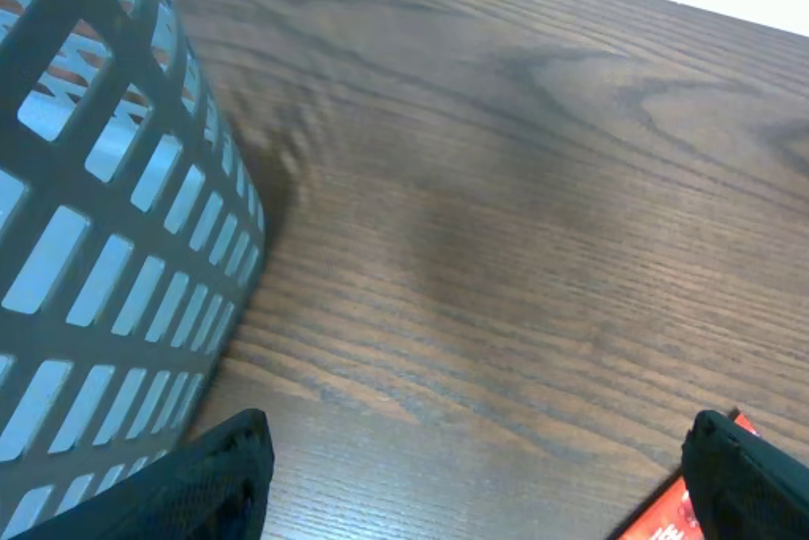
> Tell me how far into the scene the basket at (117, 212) sits, measured from the camera.
around 14 cm
> Estimate how far the basket sits to the left or right of the gripper tips.
left 10 cm
> How far is the basket from the tool's pointing line, up or down, in the wrist camera image?
up 2 cm
